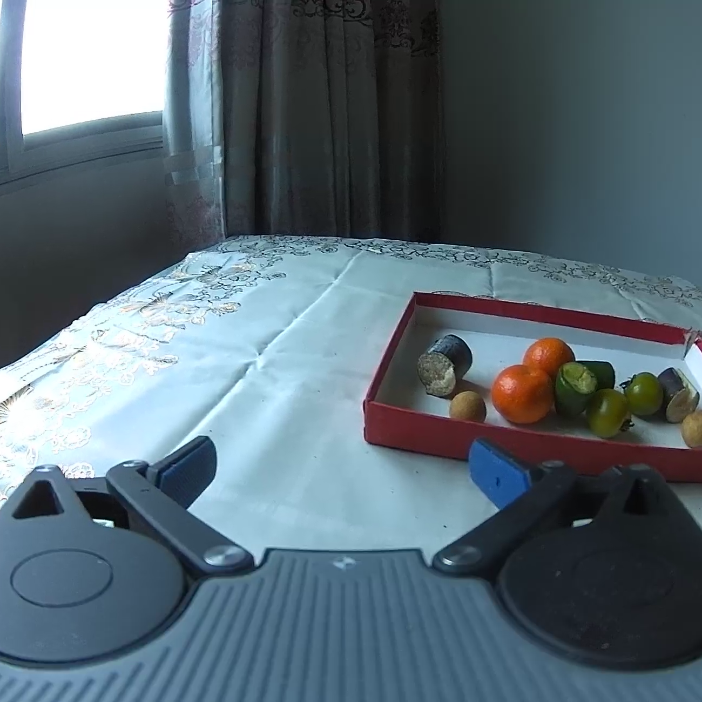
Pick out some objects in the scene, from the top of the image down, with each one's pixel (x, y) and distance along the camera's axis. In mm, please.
- gray curtain: [314, 117], 823 mm
- orange tangerine: [548, 355], 269 mm
- green cucumber piece: [603, 371], 257 mm
- green cucumber piece: [575, 383], 236 mm
- green tomato: [643, 393], 244 mm
- orange tangerine: [521, 393], 247 mm
- brown longan: [468, 405], 249 mm
- green tomato: [607, 410], 228 mm

